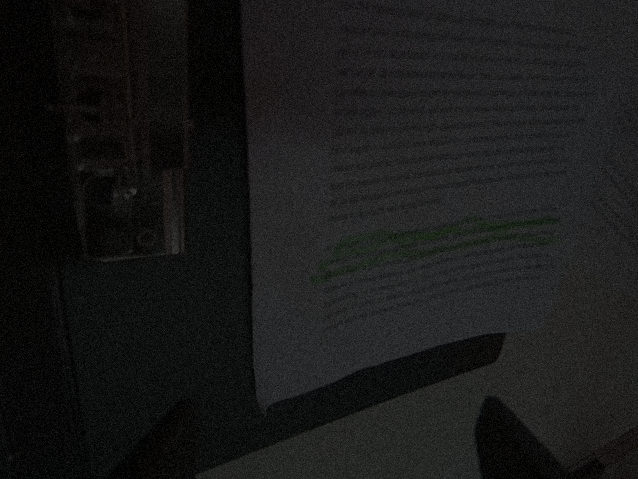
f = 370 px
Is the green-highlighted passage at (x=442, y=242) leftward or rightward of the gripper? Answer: Hmm, right.
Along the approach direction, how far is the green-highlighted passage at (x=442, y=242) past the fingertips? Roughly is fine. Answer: About 4 inches, forward only.
